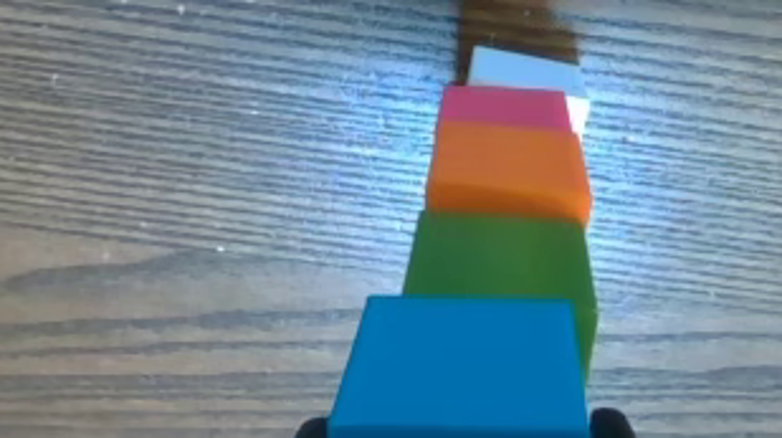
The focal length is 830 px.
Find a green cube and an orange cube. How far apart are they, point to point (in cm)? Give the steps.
Green cube: at (484, 254), depth ~ 11.5 cm
Orange cube: at (507, 170), depth ~ 13.1 cm
Gap across the image ~ 1.3 cm
Depth gap = 13.1 - 11.5 = 1.6 cm
Total distance = sqrt(gap across the image**2 + depth gap**2) = sqrt(1.3**2 + 1.6**2) = 2.1 cm
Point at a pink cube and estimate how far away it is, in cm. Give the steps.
Position in the image: (525, 107)
Edge pixels: (445, 101), (568, 111)
Size in pixels = sqrt((568 - 445)**2 + (111 - 101)**2) = 123 px
Actual size ~ 2.3 cm
Depth = focal length * actual size / size in pixels = 830 * 2.3 / 123 = 15.5 cm
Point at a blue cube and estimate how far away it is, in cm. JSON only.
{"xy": [461, 413], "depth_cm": 8.5}
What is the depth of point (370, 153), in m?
0.21
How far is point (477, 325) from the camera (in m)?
0.10
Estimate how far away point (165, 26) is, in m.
0.20
